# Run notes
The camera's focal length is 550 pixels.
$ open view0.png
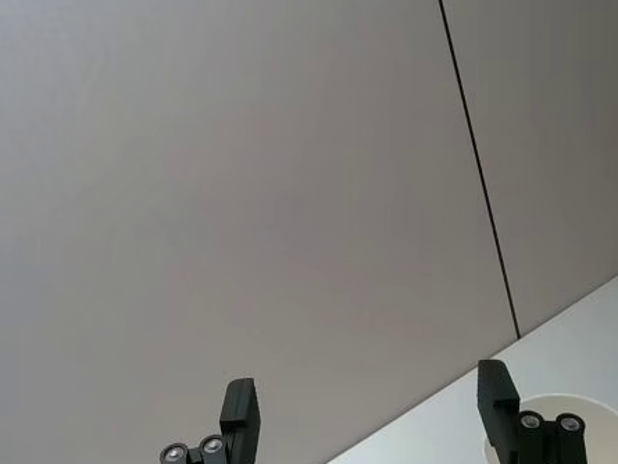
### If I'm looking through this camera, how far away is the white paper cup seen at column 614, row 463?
32.7 centimeters.

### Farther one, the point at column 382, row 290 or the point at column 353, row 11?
The point at column 382, row 290.

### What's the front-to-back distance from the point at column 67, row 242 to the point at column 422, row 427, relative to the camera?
12.3 centimeters.

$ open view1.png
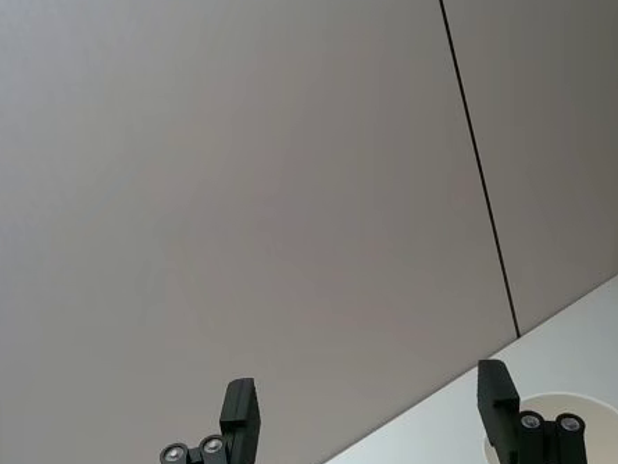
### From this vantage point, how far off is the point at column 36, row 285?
44.0 centimeters.

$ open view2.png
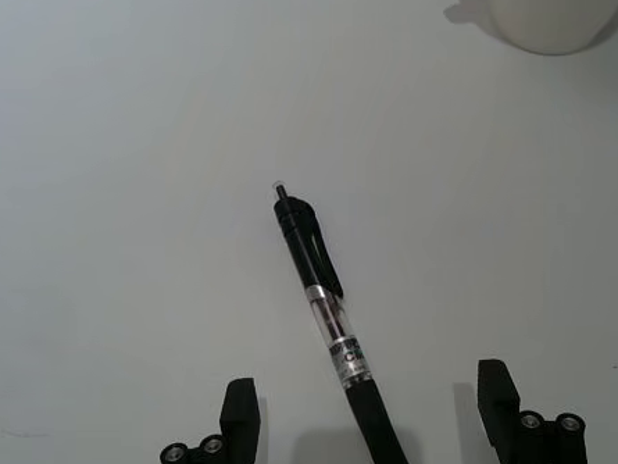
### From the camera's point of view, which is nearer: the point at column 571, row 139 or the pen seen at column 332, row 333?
The pen seen at column 332, row 333.

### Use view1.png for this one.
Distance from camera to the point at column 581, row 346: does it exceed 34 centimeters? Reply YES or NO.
YES.

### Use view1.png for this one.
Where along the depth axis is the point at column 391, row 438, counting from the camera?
56.6 centimeters.

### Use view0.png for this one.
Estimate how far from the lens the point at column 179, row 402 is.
50.7 centimeters.

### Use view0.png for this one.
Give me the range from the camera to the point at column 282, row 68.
48.4 centimeters.

